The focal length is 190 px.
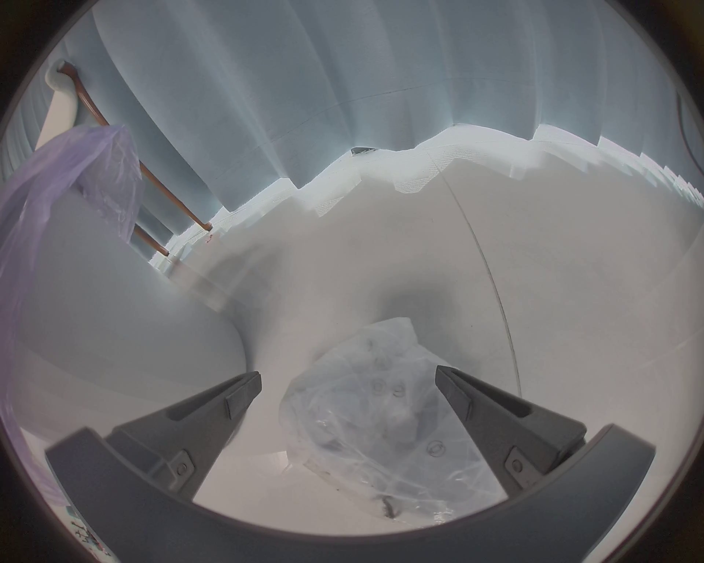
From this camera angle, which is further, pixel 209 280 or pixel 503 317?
pixel 209 280

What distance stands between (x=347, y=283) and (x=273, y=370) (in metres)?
0.116

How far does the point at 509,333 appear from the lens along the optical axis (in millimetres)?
114

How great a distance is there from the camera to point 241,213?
426 millimetres

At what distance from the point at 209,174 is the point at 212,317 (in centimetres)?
32.8

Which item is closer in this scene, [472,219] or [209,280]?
[472,219]

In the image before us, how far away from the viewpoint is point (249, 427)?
143 millimetres

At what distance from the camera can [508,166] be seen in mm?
200

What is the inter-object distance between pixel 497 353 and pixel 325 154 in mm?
356

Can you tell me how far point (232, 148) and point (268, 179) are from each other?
0.106m

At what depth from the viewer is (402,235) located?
0.665 feet

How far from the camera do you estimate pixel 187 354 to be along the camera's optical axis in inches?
4.51

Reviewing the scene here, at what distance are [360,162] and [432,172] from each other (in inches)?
6.15

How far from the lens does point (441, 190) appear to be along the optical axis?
0.221 meters

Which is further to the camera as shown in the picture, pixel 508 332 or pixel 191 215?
pixel 191 215

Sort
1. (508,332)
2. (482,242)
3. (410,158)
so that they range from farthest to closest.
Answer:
(410,158), (482,242), (508,332)

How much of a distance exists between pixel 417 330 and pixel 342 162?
38.3 cm

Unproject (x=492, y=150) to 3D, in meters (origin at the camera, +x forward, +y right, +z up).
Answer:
(0.232, 0.239, 0.222)

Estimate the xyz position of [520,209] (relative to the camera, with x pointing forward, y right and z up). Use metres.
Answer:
(0.160, 0.191, 0.082)

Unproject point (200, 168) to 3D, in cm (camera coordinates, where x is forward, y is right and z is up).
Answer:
(28.6, -30.8, 23.4)

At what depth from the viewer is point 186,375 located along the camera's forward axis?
4.22 inches

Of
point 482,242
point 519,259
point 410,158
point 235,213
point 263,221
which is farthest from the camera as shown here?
point 235,213

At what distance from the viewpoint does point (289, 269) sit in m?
0.239
